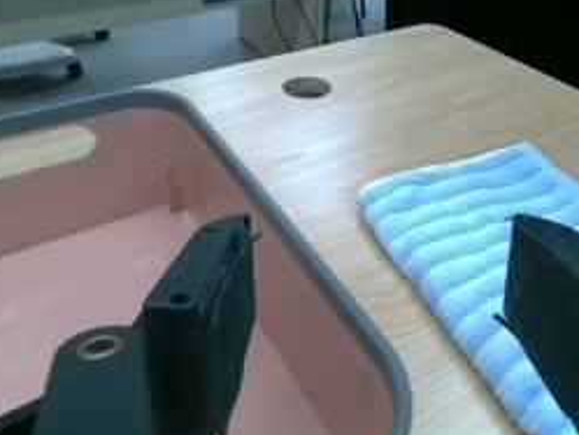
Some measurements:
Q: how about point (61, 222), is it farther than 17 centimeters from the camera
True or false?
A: True
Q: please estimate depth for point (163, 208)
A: 35.9 centimeters
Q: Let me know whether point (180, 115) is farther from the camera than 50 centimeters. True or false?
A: False
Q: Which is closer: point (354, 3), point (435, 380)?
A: Point (435, 380)
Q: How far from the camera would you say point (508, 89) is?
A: 50.6 centimeters
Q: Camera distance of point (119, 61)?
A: 191.2 centimeters
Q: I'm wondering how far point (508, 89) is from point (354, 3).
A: 166.8 centimeters
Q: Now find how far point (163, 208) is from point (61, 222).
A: 6.4 centimeters
